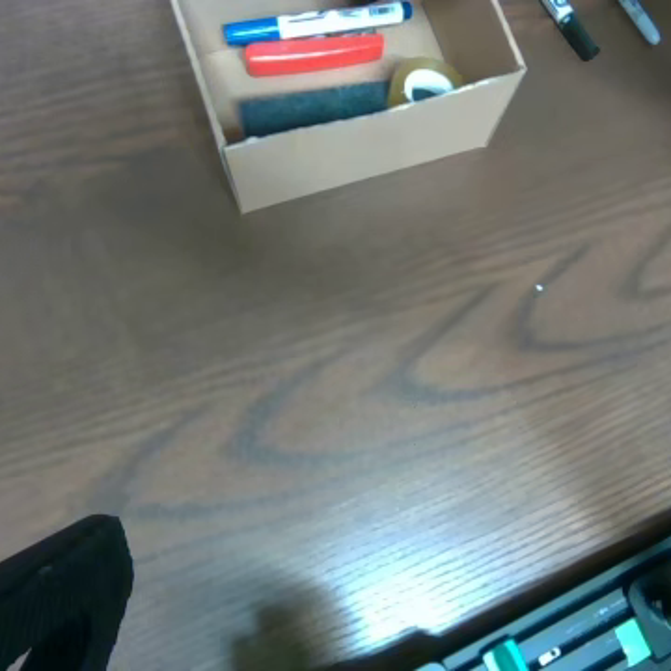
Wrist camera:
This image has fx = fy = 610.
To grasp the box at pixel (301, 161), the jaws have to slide left.
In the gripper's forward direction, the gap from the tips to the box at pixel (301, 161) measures 31.6 cm.
